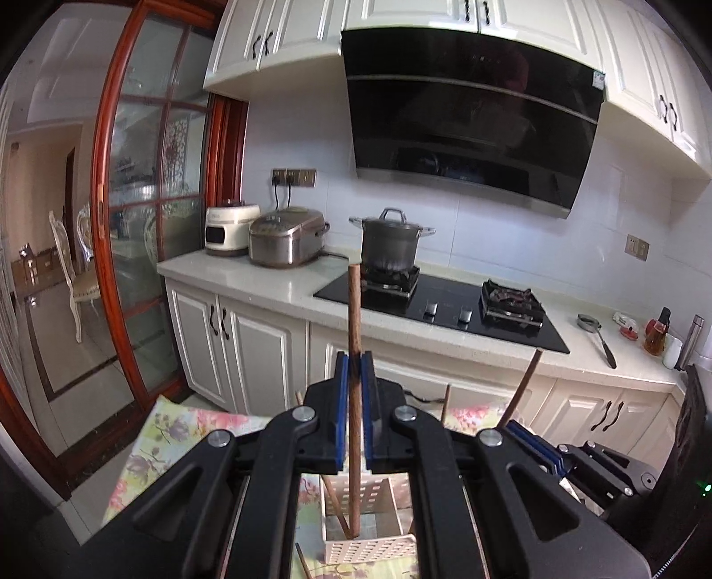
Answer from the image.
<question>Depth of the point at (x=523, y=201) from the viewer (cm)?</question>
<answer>95.4 centimeters.</answer>
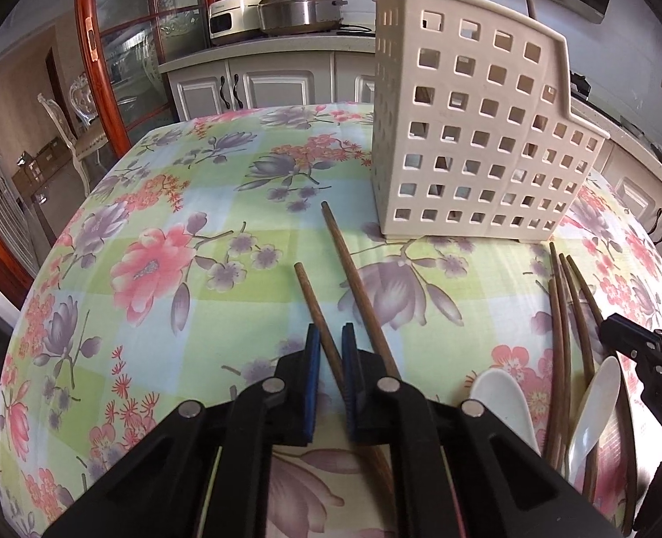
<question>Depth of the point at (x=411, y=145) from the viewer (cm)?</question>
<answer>11.9 centimeters.</answer>
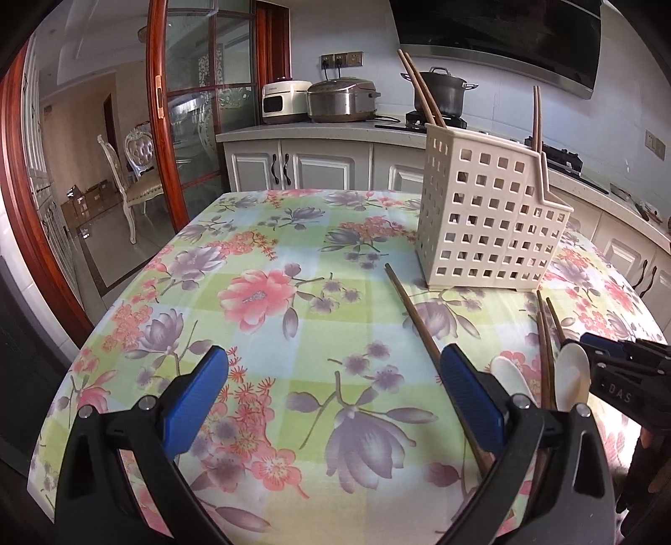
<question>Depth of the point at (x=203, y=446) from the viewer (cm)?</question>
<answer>12.4 centimeters.</answer>
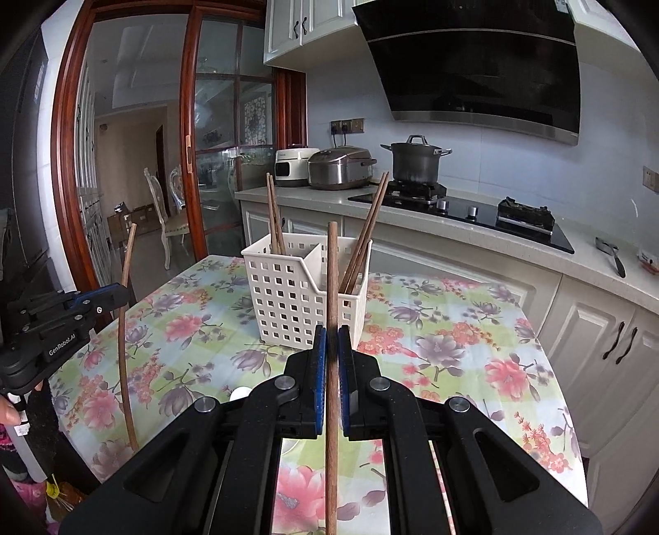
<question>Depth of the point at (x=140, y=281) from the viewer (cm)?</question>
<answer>216.5 centimeters.</answer>
